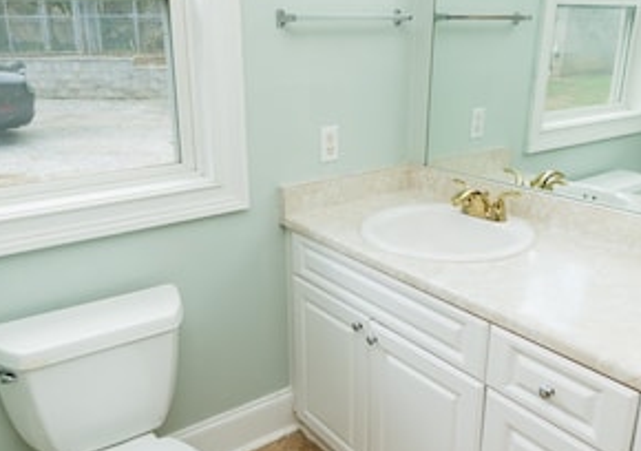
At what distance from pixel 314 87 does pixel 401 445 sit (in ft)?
3.56

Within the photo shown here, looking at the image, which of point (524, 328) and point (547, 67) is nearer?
point (524, 328)

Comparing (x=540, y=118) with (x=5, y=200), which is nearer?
(x=5, y=200)

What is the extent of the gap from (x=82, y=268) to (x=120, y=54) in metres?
0.59

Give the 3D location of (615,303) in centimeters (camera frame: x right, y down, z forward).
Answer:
(62, 16, 119)

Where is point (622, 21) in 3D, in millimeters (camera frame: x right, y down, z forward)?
(802, -544, 1496)

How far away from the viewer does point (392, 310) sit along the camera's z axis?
57.4 inches

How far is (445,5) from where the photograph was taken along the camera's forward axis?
6.16 feet

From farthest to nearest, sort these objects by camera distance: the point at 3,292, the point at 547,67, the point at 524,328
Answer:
the point at 547,67 → the point at 3,292 → the point at 524,328

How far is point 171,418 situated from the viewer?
183 cm

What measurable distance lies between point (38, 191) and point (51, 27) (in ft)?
1.37

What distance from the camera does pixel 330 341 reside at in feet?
5.71

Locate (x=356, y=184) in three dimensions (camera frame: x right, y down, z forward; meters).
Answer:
(0.13, -0.14, 1.97)

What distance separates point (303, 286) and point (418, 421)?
0.56 meters

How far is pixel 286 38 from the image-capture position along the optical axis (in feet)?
5.56

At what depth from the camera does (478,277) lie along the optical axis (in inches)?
52.8

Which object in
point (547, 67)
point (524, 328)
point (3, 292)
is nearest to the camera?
point (524, 328)

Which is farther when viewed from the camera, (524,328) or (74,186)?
(74,186)

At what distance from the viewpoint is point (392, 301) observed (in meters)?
1.45

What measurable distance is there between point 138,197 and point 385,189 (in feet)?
2.90

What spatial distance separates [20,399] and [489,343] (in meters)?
1.08

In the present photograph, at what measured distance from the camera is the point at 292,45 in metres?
1.71

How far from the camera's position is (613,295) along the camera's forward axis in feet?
4.04
